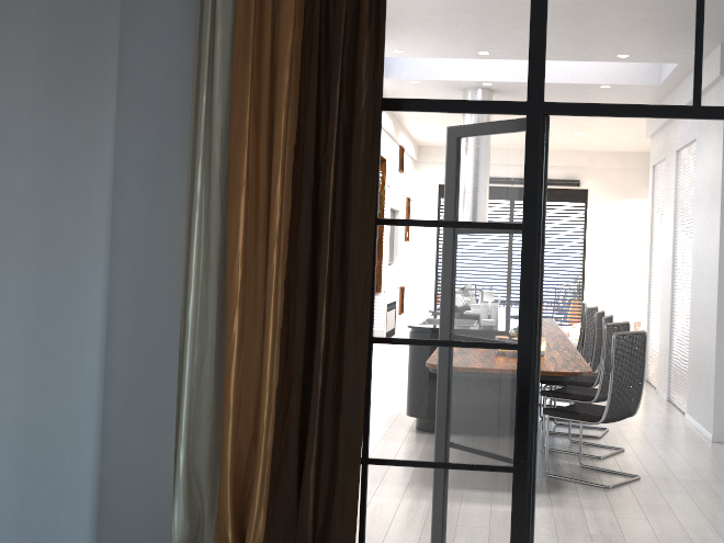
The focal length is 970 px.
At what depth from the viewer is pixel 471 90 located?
13.6 ft

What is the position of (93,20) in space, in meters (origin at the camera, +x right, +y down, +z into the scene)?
(-1.06, -1.00, 3.90)

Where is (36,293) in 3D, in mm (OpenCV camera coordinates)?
(-1156, 76, 3554)

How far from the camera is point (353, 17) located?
3.92 m

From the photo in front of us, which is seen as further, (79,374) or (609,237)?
(609,237)

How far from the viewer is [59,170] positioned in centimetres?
368

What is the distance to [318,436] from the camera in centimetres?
389

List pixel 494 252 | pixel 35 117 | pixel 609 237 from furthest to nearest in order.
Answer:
pixel 609 237, pixel 494 252, pixel 35 117

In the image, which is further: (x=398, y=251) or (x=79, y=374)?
(x=398, y=251)

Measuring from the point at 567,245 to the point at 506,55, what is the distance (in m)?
12.8

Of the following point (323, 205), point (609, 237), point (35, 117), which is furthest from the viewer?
point (609, 237)

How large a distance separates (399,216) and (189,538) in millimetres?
1586

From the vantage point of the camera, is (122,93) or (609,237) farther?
(609,237)

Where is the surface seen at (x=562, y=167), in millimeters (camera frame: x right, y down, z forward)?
(3418, -1779, 16381)

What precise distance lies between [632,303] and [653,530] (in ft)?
37.1

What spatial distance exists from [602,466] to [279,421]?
3.71m

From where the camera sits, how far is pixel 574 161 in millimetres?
16298

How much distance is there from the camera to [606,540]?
5.13 metres

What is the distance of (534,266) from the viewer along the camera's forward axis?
4.11m

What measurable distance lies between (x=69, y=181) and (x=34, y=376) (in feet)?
2.45

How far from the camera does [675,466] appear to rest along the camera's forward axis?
7.02 meters

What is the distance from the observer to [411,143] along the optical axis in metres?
4.19

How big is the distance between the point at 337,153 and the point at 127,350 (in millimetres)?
1219
